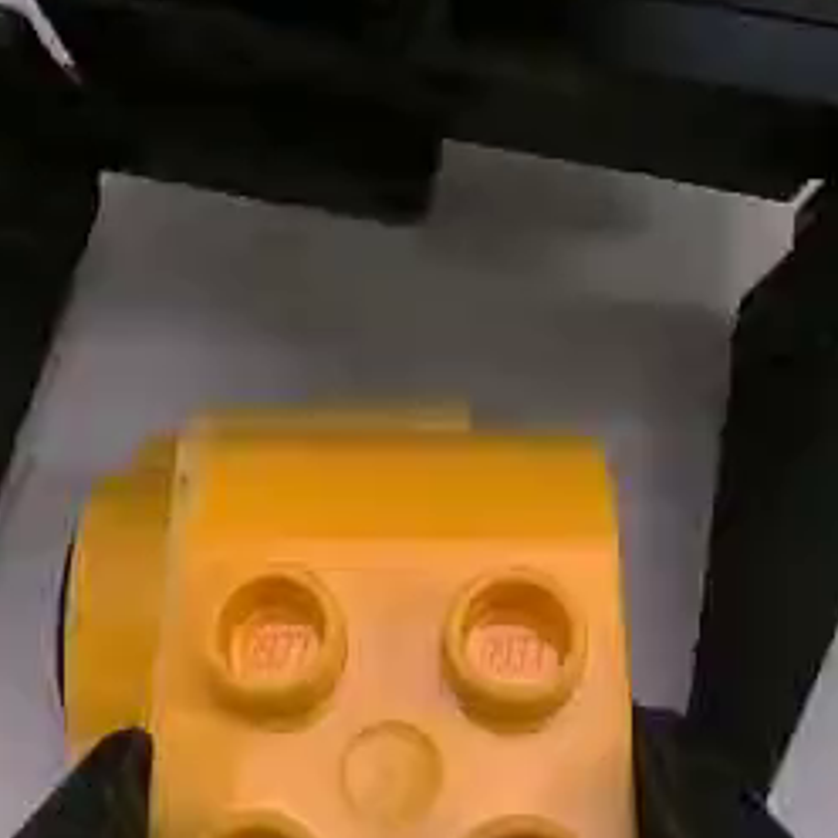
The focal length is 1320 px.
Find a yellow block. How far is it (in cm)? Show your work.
Pixel: (386, 707)
Edges: (153, 784), (628, 752)
Span in pixels = √((628 − 153)² + (784 − 752)²) = 476 px
True span ≈ 3.1 cm
Distance from the camera = focal length × true span ÷ span in pixels = 1320 × 3.1 ÷ 476 = 8.6 cm
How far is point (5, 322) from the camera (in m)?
0.167
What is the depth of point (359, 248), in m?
0.210
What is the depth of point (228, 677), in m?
0.086
